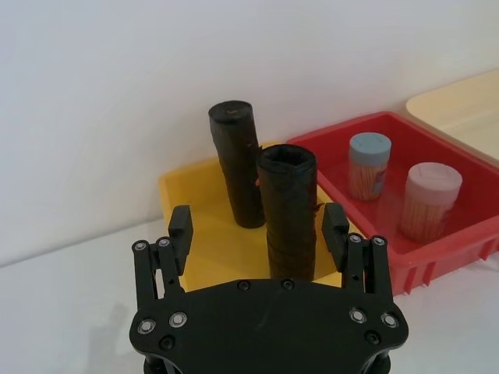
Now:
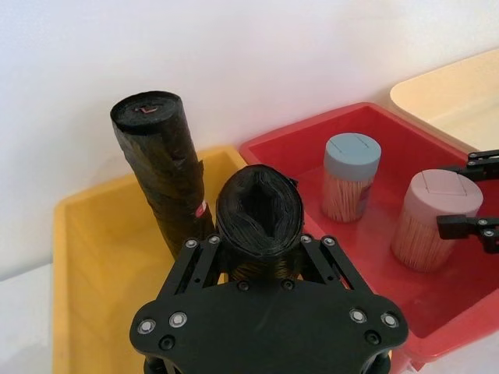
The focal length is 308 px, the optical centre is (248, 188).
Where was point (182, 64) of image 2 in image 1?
[249, 82]
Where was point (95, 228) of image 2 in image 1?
[181, 197]
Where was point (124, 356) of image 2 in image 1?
[203, 278]
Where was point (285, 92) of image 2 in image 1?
[321, 102]
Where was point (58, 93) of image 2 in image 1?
[172, 101]
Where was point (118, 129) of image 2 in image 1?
[213, 121]
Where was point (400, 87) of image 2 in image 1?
[414, 100]
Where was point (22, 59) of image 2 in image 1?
[157, 81]
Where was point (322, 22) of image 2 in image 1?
[350, 51]
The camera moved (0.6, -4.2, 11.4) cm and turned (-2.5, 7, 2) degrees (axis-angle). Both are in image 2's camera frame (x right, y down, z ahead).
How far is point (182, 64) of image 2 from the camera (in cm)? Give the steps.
Same point in image 1: (249, 82)
Lens distortion: small
Without the rotation = (249, 82) rotated by (2.5, -7, -2) degrees = (207, 67)
Disparity in x = 207 − 182 = 25 px
Pixels from centre = 207 − 248 = -41 px
Depth = (focal length × move right − pixels from centre × move ahead) / disparity = (308 × 0.6 − (-41) × 11.4) / 25 = (184.8 − (-467.4)) / 25 = 652.2 / 25 = 26.1 cm
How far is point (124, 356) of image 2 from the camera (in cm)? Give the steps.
Same point in image 1: (203, 278)
Lens distortion: small
Without the rotation = (203, 278) rotated by (2.5, -7, -2) degrees = (167, 268)
Disparity in y = 268 − 356 = -88 px
Pixels from centre = 268 − 188 = 80 px
Depth = (focal length × move down − pixels from centre × move ahead) / disparity = (308 × (-4.2) − 80 × 11.4) / (-88) = (-1293.6 − 912) / (-88) = -2205.6 / (-88) = 25.1 cm
